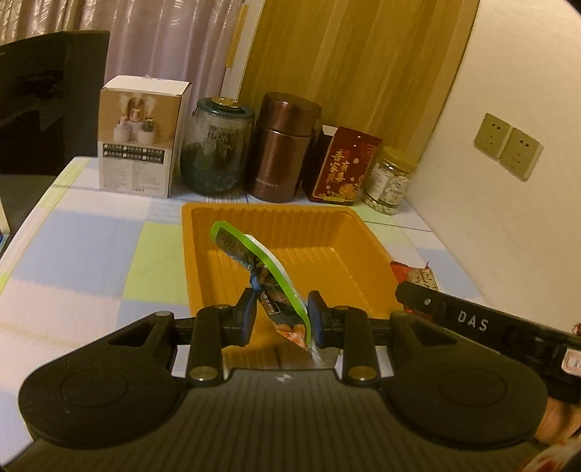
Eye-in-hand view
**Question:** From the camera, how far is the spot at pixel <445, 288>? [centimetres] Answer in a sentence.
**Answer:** From where the picture was taken, the spot at pixel <445, 288> is about 45.3 centimetres away.

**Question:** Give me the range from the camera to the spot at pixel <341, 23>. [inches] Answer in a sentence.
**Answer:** The estimated depth of the spot at pixel <341, 23> from the camera is 16.5 inches.

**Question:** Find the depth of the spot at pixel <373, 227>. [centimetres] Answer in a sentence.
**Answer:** The spot at pixel <373, 227> appears at a camera distance of 55.9 centimetres.

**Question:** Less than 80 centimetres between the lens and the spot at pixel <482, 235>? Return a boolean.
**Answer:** true

